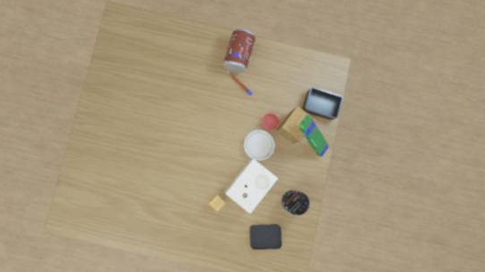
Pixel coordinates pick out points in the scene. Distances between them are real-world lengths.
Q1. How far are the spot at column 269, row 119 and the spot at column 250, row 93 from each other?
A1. Roughly 4 inches

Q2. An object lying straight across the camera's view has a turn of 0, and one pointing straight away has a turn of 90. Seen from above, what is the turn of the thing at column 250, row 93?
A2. Roughly 44°

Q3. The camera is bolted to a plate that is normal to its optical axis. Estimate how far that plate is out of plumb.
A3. Roughly 81°

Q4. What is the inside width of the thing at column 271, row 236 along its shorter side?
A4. Roughly 3 inches

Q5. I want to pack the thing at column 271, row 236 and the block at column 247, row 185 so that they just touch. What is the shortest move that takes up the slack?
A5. Roughly 2 inches

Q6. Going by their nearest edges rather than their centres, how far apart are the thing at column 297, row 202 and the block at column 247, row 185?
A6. Roughly 2 inches

